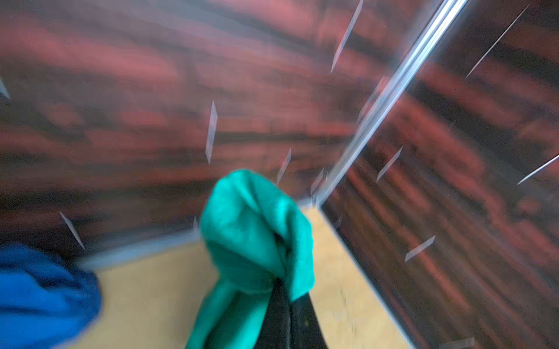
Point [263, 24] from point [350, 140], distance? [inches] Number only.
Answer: 18.6
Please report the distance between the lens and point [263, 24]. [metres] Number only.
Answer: 0.275
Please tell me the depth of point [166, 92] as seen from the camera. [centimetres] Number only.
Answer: 27.3
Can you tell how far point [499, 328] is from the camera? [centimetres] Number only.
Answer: 45.9
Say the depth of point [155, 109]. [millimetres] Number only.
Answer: 282
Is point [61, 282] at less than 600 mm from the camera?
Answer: Yep
